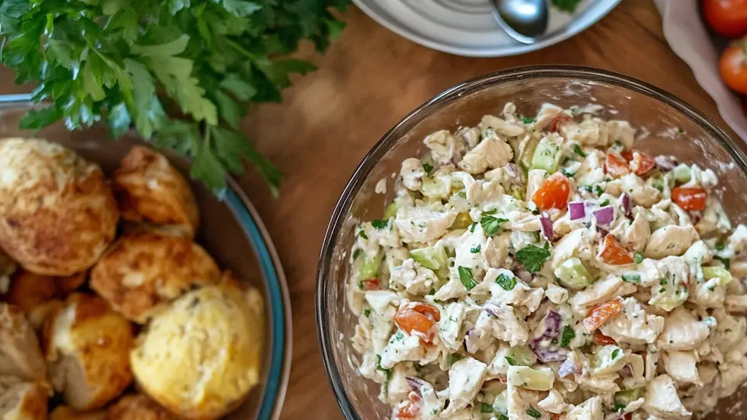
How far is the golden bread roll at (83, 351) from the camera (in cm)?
68.8
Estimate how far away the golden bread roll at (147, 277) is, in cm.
68.5
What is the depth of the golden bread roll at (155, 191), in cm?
68.9
